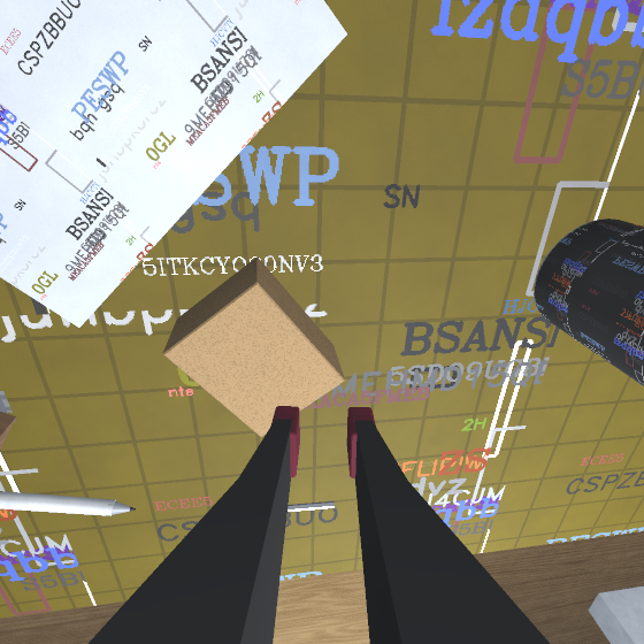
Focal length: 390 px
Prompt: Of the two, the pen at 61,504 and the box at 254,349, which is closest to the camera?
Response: box

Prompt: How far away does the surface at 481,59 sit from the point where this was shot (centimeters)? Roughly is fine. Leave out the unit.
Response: 19

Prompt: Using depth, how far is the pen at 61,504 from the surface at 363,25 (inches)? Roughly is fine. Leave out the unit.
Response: 14

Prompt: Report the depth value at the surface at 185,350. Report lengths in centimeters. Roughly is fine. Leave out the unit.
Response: 20

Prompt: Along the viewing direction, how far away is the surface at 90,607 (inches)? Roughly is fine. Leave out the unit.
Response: 63

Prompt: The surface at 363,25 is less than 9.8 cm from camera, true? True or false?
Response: false

